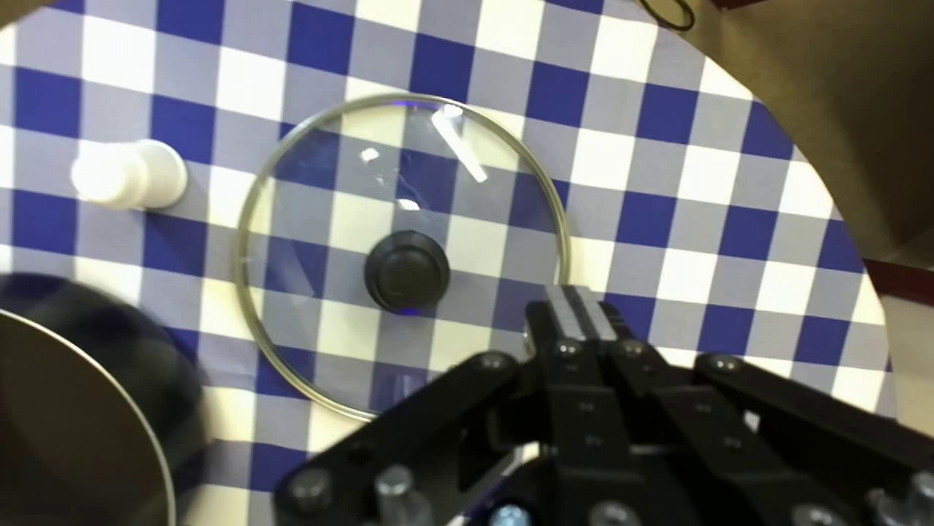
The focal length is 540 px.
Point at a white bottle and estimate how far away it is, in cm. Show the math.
Position in the image: (139, 174)
Edge pixels: (70, 177), (187, 173)
Span in the image = √((187 − 70)² + (177 − 173)²) = 117 px
Actual span ≈ 7.4 cm
Distance = focal length × actual span / span in the image = 540 × 7.4 / 117 = 34.2 cm
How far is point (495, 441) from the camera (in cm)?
12.2
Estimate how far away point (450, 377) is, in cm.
11.4
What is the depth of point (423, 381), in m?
0.42
